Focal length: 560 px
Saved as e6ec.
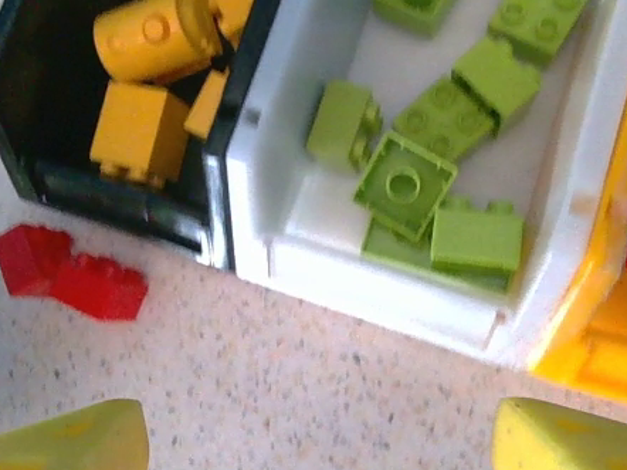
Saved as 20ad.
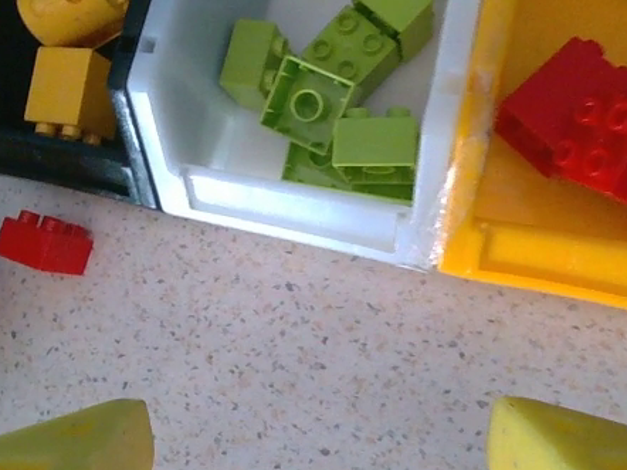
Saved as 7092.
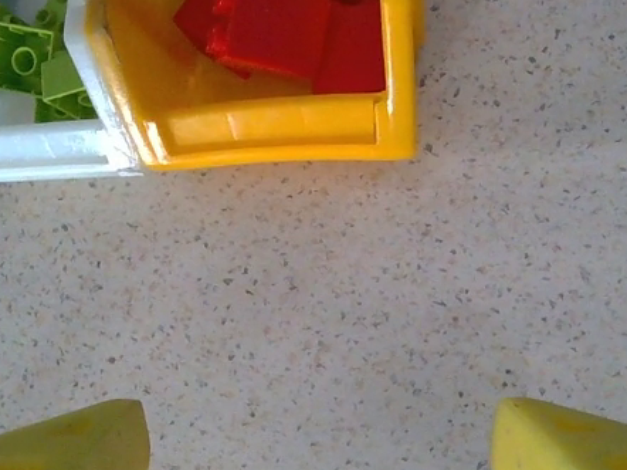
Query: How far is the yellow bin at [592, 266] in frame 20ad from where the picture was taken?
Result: 192 millimetres
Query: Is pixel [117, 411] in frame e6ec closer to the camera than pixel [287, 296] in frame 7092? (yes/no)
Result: Yes
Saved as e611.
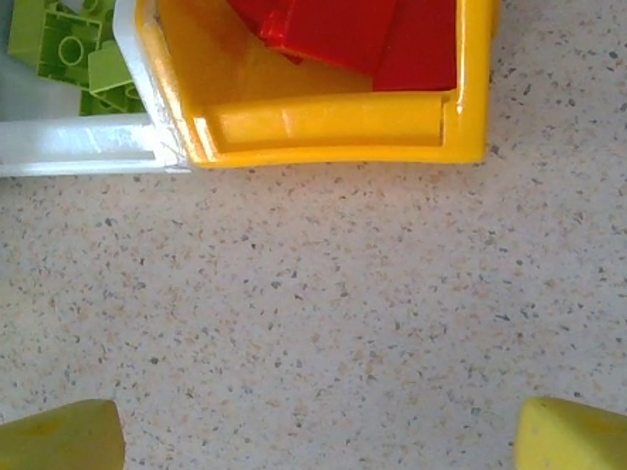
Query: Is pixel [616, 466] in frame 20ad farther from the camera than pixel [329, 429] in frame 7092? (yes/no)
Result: No
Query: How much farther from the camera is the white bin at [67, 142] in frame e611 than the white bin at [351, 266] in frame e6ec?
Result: 33 millimetres
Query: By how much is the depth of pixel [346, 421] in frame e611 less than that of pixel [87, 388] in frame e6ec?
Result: 46 millimetres
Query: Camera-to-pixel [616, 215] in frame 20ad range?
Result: 226 millimetres
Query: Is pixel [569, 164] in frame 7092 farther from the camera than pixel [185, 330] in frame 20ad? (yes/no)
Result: No
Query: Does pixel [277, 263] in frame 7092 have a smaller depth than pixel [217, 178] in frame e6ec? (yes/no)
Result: No
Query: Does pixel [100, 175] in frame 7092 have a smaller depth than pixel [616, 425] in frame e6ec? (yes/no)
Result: No
